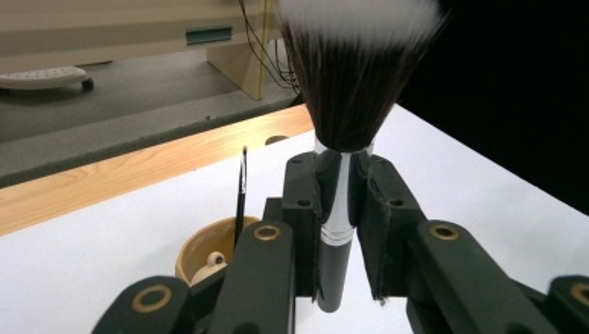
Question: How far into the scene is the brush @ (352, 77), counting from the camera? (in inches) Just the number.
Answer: 2.6

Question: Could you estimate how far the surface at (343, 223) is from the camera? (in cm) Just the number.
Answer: 9.5

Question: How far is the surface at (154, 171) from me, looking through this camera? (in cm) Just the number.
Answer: 42.8

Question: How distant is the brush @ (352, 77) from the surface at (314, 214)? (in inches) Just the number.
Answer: 1.3

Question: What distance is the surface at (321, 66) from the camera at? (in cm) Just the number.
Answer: 6.6

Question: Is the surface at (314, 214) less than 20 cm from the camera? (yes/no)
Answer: Yes.

